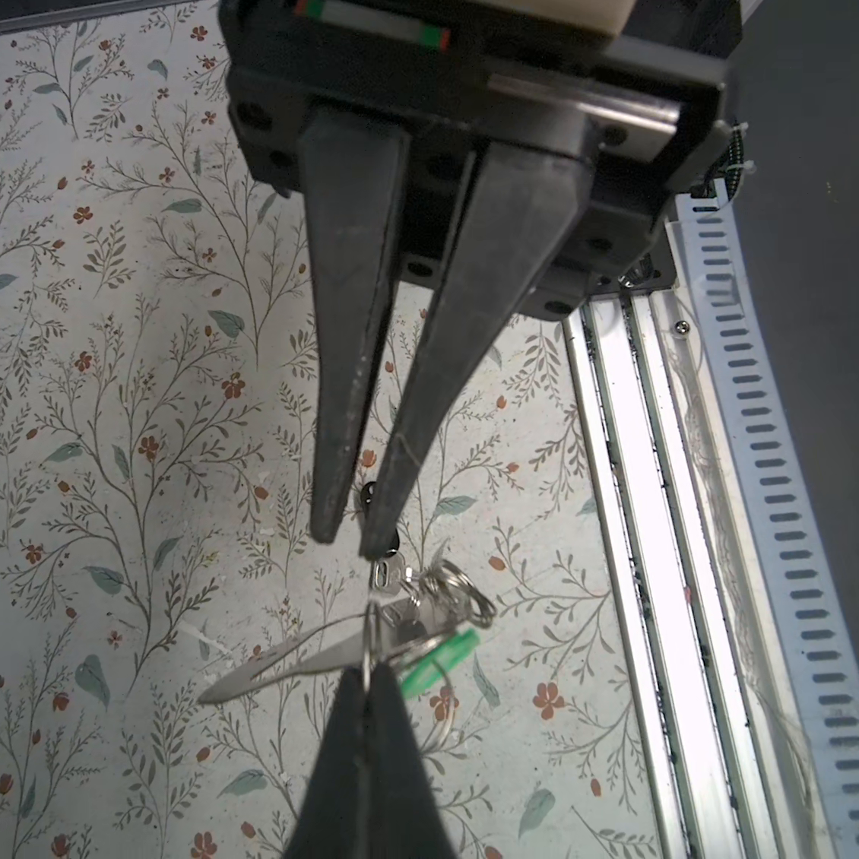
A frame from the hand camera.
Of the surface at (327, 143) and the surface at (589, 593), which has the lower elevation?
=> the surface at (589, 593)
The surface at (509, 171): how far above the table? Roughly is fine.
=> approximately 28 centimeters
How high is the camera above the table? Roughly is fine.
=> approximately 36 centimeters
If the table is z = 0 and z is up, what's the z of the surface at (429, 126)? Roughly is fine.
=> approximately 28 centimeters
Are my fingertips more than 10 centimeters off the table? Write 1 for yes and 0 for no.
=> 1
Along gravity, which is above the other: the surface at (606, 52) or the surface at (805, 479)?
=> the surface at (606, 52)
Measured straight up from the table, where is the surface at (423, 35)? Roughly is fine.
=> approximately 28 centimeters
